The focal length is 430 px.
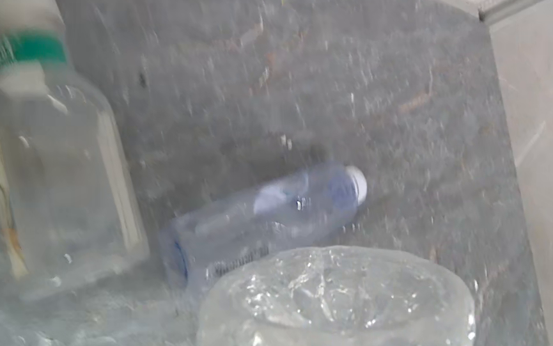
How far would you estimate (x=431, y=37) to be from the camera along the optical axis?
57.9 centimetres

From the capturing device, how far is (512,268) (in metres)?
0.599

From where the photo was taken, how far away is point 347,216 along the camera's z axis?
421 mm

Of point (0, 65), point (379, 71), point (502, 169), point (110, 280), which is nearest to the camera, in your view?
point (0, 65)

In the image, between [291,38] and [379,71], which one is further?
[379,71]

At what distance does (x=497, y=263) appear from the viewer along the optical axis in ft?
1.892

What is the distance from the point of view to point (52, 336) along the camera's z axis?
0.273 m

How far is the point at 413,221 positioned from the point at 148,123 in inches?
12.15

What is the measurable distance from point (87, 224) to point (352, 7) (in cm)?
37.4

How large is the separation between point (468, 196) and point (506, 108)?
24.3 centimetres

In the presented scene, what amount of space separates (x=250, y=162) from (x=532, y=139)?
56.5cm

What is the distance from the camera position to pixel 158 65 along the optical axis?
33.9 centimetres

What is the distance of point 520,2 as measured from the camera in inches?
26.63

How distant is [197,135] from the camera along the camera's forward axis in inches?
13.71

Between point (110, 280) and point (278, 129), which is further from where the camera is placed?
point (278, 129)

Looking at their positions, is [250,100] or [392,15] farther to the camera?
[392,15]

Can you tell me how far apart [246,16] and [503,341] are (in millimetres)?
505

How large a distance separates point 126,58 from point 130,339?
18.2cm

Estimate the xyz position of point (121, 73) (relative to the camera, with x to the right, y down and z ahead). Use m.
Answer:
(-0.108, -0.067, 0.323)

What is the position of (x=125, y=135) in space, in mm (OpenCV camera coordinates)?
(-103, -25, 318)

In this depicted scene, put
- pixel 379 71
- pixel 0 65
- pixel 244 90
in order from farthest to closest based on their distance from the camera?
1. pixel 379 71
2. pixel 244 90
3. pixel 0 65

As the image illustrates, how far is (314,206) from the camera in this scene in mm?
399

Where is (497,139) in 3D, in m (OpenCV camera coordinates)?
(0.355, -0.051, 0.643)
